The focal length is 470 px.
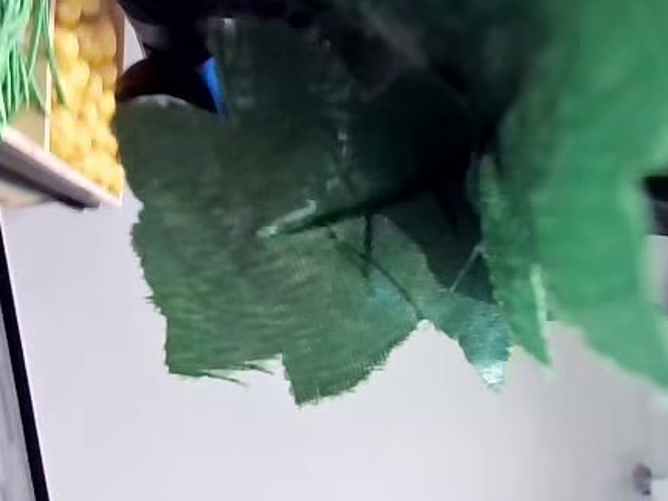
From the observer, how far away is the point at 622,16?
43mm

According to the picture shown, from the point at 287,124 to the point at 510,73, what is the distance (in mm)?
31

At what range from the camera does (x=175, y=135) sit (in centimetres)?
6.9

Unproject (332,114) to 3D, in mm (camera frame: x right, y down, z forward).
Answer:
(0, -19, 65)

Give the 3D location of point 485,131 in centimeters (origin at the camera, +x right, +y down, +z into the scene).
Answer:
(2.0, -1.6, 5.9)

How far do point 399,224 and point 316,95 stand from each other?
2.2 cm

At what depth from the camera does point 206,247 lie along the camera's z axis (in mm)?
72

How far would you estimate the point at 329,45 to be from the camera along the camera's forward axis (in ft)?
0.203

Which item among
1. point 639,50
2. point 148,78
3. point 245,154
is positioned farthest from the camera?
point 148,78

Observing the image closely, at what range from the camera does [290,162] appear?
67mm

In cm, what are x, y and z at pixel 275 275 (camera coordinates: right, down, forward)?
(-0.9, 0.4, 7.2)

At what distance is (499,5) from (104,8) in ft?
2.926

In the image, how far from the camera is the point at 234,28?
0.208ft

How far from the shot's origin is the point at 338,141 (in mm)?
67

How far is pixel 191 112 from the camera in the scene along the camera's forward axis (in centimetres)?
6.8

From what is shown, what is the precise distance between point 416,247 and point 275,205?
22 mm

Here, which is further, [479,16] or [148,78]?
[148,78]

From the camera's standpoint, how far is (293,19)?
6.2 centimetres

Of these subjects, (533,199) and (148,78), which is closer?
(533,199)

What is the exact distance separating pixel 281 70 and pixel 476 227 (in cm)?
3.5

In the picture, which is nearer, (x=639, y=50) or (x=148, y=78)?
(x=639, y=50)

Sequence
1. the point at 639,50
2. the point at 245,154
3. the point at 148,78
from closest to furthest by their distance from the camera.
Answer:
the point at 639,50 → the point at 245,154 → the point at 148,78
